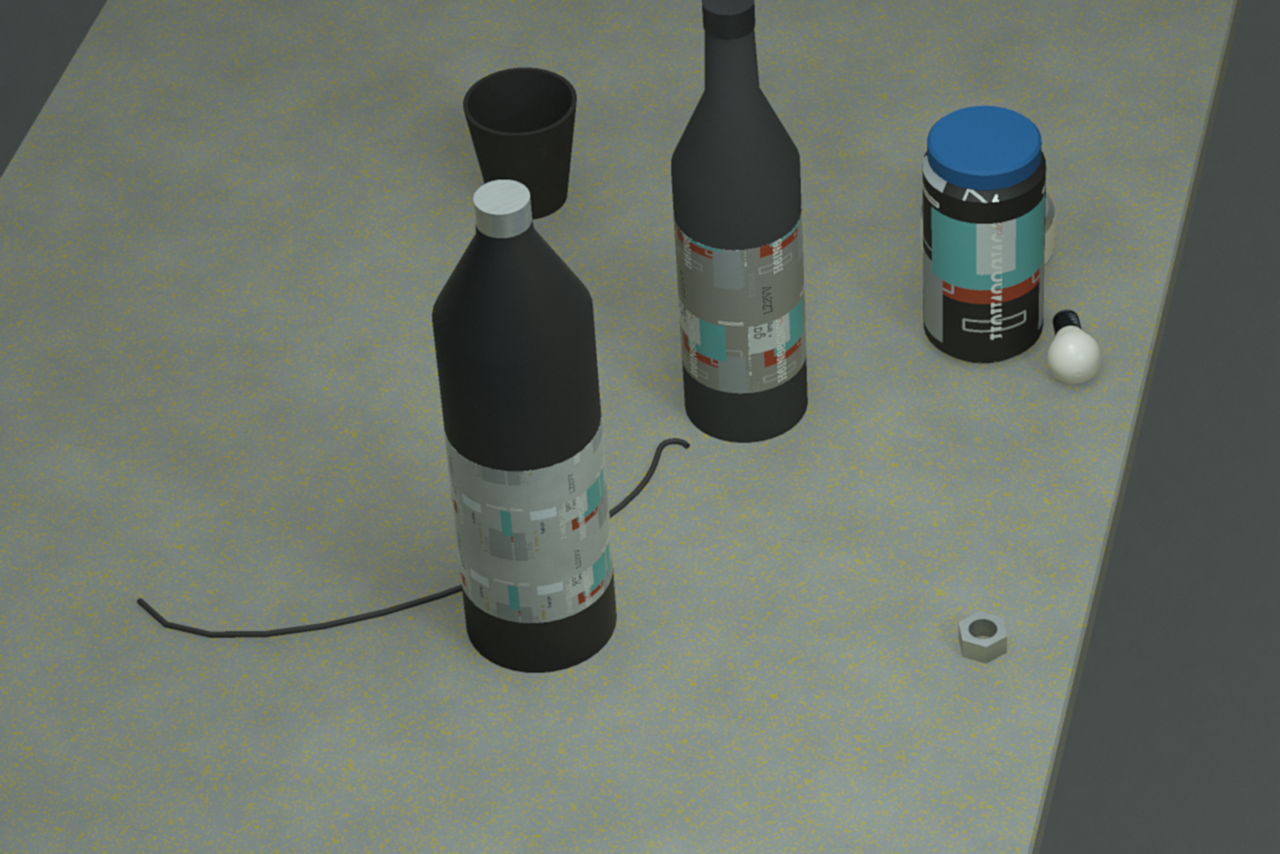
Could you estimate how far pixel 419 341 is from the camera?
251.8cm

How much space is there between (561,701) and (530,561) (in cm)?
9.2

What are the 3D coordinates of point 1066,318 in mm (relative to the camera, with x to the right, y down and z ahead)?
(263, -67, 2465)

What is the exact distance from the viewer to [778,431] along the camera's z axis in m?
2.430

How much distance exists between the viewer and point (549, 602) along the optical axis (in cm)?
225.3

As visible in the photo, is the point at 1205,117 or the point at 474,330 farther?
the point at 1205,117

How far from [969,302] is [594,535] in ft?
1.073

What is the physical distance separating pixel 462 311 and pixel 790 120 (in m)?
0.586

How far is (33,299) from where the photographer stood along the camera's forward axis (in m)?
2.571

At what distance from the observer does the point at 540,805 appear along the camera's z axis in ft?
7.250

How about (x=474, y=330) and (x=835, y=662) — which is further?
(x=835, y=662)

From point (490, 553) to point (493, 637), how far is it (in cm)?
6.8

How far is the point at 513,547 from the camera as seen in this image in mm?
2225

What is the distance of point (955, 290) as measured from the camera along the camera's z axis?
2435 mm

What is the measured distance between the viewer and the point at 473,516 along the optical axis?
222.4 centimetres

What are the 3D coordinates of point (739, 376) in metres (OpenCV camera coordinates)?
(0.060, -0.030, 2.394)

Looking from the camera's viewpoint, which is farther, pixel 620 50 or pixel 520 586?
pixel 620 50
